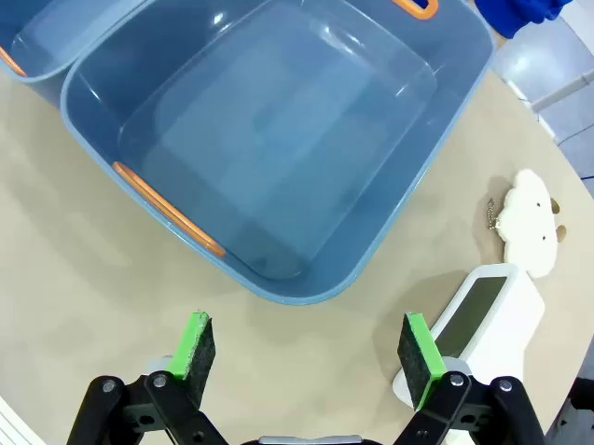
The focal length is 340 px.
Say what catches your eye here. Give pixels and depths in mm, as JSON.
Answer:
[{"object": "basket", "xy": [278, 138], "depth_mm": 261}]

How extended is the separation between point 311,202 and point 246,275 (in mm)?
105

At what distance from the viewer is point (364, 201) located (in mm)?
242

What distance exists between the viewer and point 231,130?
0.255 metres

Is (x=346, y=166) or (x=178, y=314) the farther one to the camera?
(x=346, y=166)

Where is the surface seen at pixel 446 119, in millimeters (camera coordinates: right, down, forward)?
(96, -67, 198)

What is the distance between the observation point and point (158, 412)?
0.079 m

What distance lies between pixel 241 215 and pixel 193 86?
0.116 meters

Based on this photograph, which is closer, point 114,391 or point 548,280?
point 114,391

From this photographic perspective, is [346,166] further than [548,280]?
No

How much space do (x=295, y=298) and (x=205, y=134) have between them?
15.7cm

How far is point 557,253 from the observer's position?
306mm

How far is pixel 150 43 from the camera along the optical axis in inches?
7.78

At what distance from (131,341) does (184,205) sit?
0.370ft

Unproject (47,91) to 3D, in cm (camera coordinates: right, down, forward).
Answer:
(-16.2, -8.5, 16.6)

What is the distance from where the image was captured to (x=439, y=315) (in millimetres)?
270

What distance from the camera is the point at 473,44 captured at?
232mm

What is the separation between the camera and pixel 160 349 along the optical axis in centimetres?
22.9
